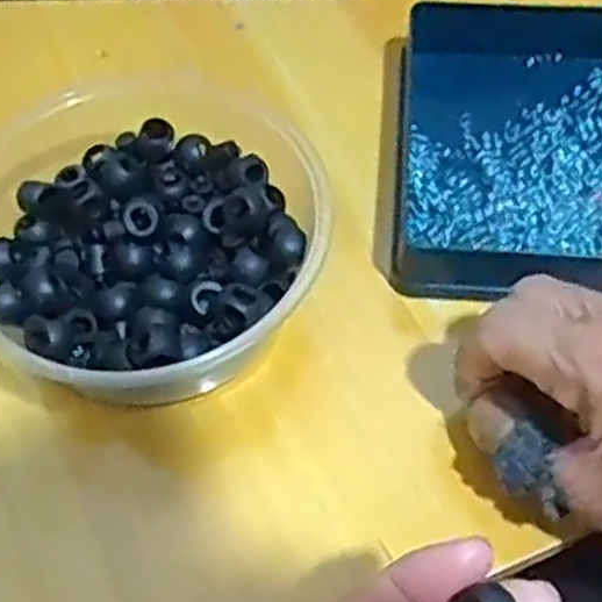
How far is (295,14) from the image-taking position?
1.607 feet

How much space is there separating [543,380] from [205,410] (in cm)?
13.4

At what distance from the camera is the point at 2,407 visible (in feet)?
1.188

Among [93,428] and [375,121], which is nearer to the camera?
[93,428]

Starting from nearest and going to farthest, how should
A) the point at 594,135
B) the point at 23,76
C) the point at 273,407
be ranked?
the point at 273,407
the point at 594,135
the point at 23,76

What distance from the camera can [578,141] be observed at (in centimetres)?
42.4

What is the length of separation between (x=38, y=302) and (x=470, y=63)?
23.6cm

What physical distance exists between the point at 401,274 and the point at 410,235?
0.024m

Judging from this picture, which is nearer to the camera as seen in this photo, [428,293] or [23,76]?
[428,293]

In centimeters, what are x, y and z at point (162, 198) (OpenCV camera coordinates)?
(-5.8, -4.3, 38.3)

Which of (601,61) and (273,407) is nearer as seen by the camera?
(273,407)

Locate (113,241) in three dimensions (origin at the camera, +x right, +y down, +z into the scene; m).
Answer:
(-0.075, -0.024, 0.368)

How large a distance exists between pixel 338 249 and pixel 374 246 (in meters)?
0.016

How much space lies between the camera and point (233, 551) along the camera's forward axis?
332mm

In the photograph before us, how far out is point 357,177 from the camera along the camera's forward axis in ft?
1.407

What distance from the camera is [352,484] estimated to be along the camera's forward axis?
1.120ft

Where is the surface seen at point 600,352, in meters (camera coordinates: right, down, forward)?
(0.090, 0.016, 0.278)

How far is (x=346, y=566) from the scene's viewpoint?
1.074ft

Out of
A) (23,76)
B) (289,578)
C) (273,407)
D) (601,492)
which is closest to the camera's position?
(601,492)

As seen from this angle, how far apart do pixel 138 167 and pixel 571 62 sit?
8.48 inches

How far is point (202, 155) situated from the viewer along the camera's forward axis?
0.388m

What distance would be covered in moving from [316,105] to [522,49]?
101 mm

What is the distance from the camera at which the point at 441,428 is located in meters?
0.355
